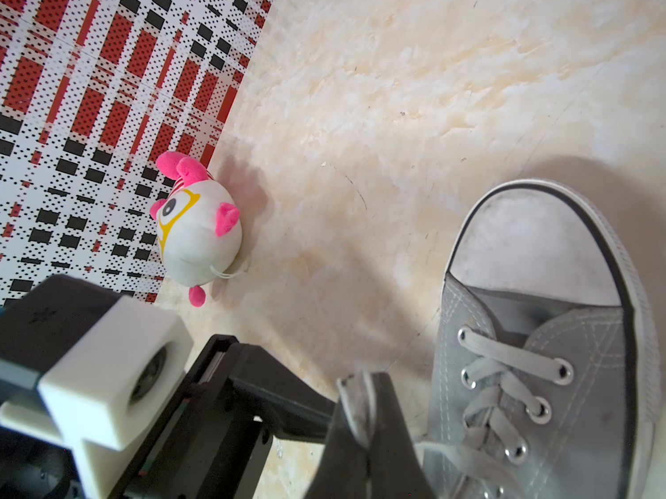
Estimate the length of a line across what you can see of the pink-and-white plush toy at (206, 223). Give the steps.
Real span ~ 9.4 cm
Opposite edges: (158, 235), (239, 215)
Span in pixels = sqrt((239 - 158)**2 + (235 - 215)**2) = 83 px
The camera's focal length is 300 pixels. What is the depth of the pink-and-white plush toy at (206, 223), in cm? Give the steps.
Distance = focal length * real span / span in pixels = 300 * 9.4 / 83 = 34.0 cm
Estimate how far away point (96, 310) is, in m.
0.094
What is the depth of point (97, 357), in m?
0.085
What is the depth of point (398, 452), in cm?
6.6
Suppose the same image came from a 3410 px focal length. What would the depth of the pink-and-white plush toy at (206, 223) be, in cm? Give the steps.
Distance = focal length * real span / span in pixels = 3410 * 9.4 / 83 = 386.2 cm
